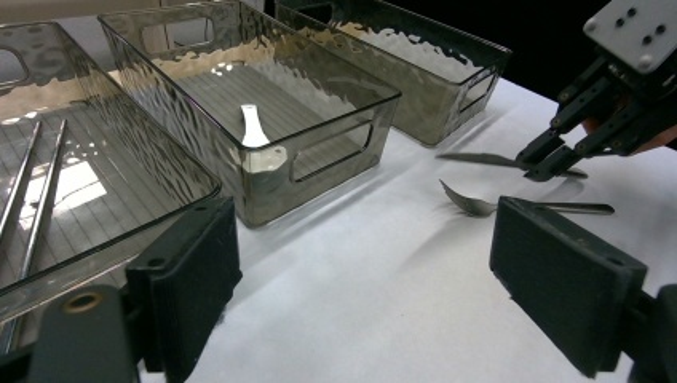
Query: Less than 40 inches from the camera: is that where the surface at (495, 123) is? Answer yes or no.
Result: Yes
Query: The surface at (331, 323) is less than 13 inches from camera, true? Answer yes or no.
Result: Yes
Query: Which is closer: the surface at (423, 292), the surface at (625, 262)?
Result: The surface at (625, 262)
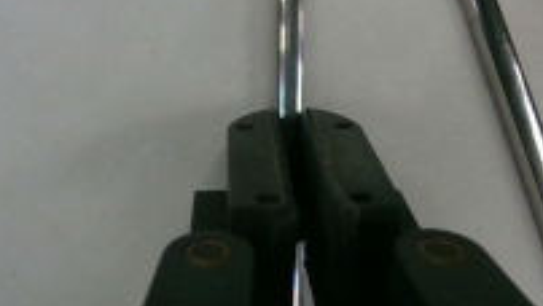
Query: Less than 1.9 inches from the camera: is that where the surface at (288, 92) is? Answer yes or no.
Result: No
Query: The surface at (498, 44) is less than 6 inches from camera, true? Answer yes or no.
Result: Yes
